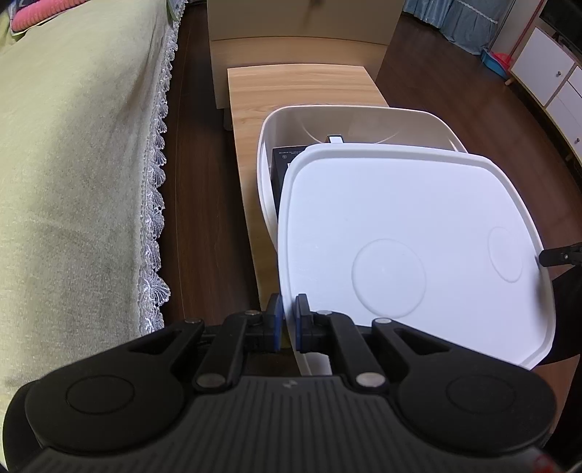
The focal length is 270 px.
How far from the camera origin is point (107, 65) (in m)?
0.236

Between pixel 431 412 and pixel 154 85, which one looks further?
pixel 154 85

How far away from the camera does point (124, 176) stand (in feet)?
1.006

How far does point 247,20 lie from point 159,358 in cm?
54.9

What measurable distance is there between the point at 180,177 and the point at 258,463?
667 mm

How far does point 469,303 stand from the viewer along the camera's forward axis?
0.545 feet

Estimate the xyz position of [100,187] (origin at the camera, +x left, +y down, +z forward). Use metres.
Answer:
(0.200, -0.051, 0.235)

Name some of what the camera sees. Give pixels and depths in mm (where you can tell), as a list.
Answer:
- white plastic storage bin (287, 116)
- black box (284, 164)
- green lace-edged cover (73, 164)
- narrow wooden table (291, 87): 469 mm
- white lid (400, 226): 189 mm

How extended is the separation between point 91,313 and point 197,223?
0.409m

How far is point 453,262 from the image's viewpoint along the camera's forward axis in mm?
181

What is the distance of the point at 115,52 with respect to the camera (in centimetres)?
25.2

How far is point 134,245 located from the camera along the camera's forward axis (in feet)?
0.993

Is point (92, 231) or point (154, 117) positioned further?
point (154, 117)

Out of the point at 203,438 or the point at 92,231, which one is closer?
the point at 203,438

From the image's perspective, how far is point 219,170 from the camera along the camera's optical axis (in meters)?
0.638

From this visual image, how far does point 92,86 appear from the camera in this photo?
212 mm

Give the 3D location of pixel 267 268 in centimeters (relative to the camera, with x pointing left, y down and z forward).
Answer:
(2.9, 4.0, 33.8)

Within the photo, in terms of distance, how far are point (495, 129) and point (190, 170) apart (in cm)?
125.7
